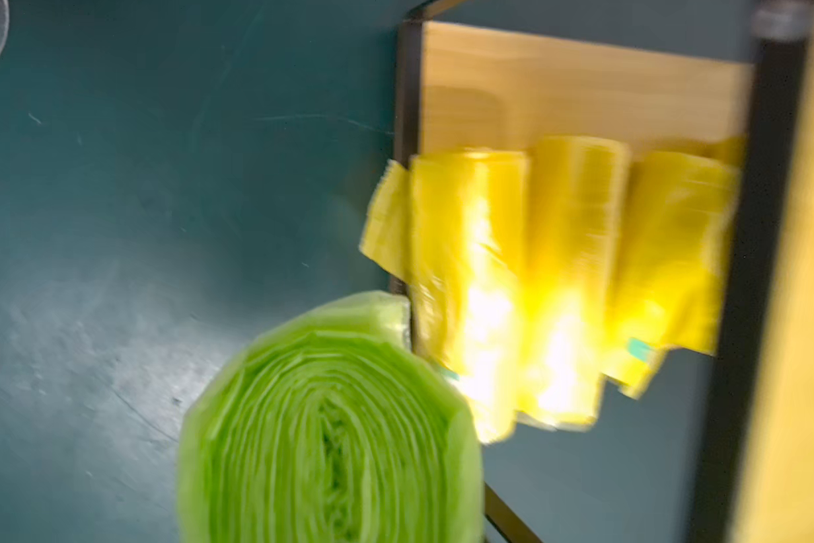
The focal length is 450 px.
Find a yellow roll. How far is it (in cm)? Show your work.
Location: (469, 185)
Edge pixels: (411, 293), (520, 297)
Size in the image = √((520 - 411)² + (297 - 293)²) = 109 px
Actual size ≈ 5.1 cm
Distance = focal length · actual size / size in the image = 450 · 5.1 / 109 = 21.1 cm
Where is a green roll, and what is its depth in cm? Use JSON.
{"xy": [328, 466], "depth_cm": 7.5}
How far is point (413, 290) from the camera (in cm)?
22.8
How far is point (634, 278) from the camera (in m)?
0.259
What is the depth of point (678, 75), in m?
0.309
